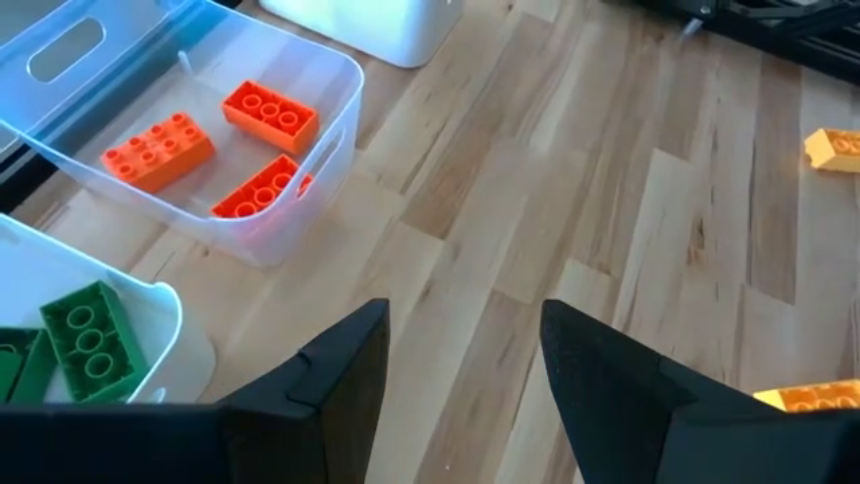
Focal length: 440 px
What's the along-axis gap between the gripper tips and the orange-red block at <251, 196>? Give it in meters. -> Estimated 0.198 meters.
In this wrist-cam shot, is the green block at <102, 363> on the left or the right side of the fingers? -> The green block at <102, 363>? left.
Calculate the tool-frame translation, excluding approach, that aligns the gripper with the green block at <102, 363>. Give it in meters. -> Go 0.196 meters left and 0.089 meters down.
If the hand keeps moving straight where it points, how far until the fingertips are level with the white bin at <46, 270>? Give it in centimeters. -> The white bin at <46, 270>: 15.6 centimeters.
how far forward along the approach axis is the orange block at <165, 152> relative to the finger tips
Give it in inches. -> I'd say 8.2 inches.
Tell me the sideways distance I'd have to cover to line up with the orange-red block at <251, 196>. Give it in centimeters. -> It's 13.7 centimeters left.
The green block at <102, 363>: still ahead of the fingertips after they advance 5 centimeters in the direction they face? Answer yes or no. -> yes
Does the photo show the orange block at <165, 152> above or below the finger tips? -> In the photo, the orange block at <165, 152> is above the finger tips.
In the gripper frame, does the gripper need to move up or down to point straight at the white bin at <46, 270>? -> Go down.
